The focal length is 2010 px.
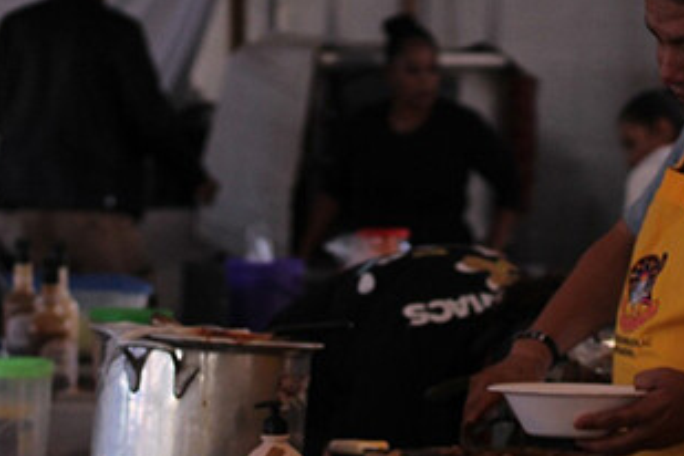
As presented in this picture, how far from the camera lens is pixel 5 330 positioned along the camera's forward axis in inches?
150

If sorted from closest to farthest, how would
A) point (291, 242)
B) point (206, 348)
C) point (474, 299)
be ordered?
1. point (206, 348)
2. point (474, 299)
3. point (291, 242)

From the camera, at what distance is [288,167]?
748 centimetres

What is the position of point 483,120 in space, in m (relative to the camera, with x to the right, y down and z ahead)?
(0.50, -0.38, 7.18)

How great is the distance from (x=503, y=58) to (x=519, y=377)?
4772 millimetres

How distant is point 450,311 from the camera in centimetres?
352

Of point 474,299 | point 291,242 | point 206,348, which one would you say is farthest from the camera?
point 291,242

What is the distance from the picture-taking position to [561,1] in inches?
311

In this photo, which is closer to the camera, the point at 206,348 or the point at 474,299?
the point at 206,348

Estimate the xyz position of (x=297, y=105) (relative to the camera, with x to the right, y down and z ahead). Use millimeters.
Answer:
(-162, -452, 7473)

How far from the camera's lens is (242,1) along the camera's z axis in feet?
30.2

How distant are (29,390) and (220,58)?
6.04m

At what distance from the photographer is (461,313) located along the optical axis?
3528 millimetres

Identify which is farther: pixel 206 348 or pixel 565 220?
pixel 565 220

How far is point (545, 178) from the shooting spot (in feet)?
26.6

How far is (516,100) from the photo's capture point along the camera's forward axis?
7699 mm

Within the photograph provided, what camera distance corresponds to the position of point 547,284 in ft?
11.9

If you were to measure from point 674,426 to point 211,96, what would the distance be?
6929 mm

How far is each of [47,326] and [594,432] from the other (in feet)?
5.18

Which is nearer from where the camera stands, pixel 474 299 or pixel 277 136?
pixel 474 299

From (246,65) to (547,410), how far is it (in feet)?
17.1

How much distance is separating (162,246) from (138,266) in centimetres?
139

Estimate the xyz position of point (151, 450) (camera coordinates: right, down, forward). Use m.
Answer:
(-0.25, 0.29, 2.64)
